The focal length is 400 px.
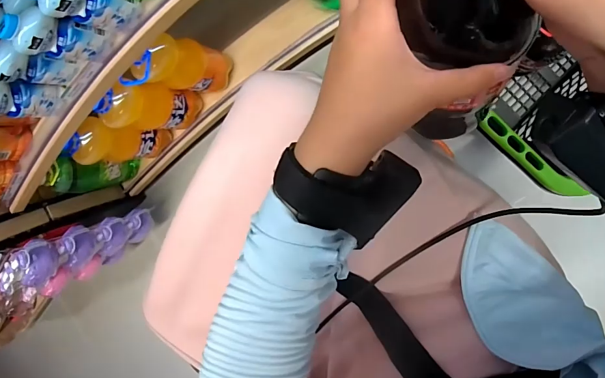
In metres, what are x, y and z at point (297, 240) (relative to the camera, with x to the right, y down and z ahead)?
(-0.003, 0.030, 0.235)

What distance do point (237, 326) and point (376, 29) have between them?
208 mm

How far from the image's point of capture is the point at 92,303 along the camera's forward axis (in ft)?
4.397

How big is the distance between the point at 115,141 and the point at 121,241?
280 millimetres

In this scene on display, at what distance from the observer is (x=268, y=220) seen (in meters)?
0.246

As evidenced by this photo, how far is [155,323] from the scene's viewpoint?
583 millimetres

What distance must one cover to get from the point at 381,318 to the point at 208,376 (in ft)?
0.608

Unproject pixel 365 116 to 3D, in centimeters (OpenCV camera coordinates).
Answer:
(3.3, -4.0, 21.4)

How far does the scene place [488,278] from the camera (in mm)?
335

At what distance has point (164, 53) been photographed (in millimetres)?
652

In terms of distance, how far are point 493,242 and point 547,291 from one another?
7.4cm

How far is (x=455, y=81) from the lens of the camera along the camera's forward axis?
20.4 centimetres

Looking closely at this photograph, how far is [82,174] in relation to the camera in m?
0.846

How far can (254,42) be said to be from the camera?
0.904m

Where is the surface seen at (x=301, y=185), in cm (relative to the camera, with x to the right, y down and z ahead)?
(0.0, -0.2, 22.9)

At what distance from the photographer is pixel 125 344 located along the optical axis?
4.637ft
